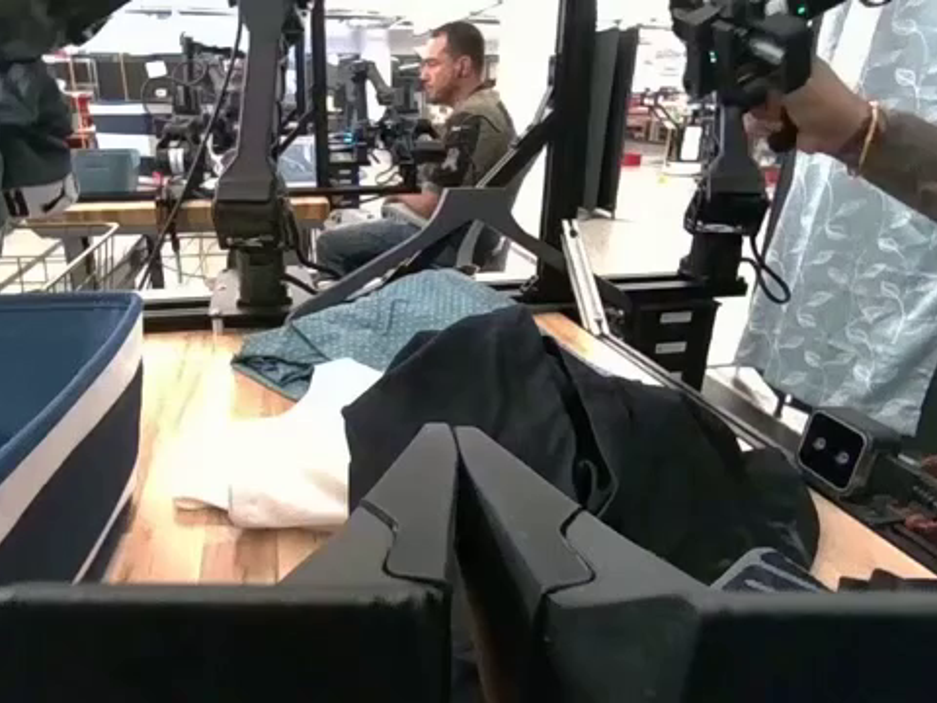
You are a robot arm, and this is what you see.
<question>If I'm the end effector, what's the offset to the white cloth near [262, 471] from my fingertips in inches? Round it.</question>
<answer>left: 4, then down: 7, then forward: 13</answer>
